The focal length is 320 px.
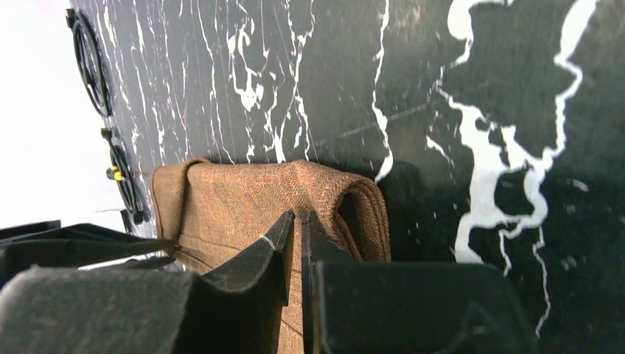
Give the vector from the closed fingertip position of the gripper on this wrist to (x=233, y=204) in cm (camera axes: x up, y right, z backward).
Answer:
(0.2, -4.3, -5.2)

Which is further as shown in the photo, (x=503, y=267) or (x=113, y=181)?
(x=113, y=181)

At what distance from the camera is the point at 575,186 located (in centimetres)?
7.3

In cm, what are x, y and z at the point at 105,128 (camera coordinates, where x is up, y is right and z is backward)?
(9.3, -37.5, -57.1)

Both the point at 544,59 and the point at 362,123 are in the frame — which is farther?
the point at 362,123

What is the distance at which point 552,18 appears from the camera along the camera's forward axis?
6.8cm

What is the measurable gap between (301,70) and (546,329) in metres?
0.121

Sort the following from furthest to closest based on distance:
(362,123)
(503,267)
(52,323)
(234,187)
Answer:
(234,187) > (362,123) > (503,267) > (52,323)

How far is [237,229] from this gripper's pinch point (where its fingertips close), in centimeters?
7.5

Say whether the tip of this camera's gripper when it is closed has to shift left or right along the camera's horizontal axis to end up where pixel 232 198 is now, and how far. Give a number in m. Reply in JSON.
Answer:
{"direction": "left", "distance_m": 0.042}

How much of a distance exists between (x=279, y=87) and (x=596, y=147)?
0.386 ft

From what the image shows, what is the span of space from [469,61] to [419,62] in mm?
15

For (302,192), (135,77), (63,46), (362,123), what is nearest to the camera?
(362,123)

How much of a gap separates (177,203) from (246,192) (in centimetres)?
11.1

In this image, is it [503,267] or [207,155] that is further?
[207,155]

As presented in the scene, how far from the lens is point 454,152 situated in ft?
0.307

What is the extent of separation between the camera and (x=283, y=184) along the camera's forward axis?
0.152 metres

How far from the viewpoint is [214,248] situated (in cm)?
24.8

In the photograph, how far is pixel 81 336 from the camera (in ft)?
0.095

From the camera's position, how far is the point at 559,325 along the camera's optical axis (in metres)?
0.084

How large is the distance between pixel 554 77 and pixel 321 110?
8.0 cm

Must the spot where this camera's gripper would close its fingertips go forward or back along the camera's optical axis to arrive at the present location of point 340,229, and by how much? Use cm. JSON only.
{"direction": "back", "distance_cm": 2.7}

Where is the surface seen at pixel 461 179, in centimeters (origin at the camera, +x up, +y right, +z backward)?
(0.0, 4.4, -9.4)

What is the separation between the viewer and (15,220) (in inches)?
22.88

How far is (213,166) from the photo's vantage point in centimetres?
21.6

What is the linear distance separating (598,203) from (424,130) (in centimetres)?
4.6

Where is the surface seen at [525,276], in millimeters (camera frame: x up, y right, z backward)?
(-26, 58, -87)
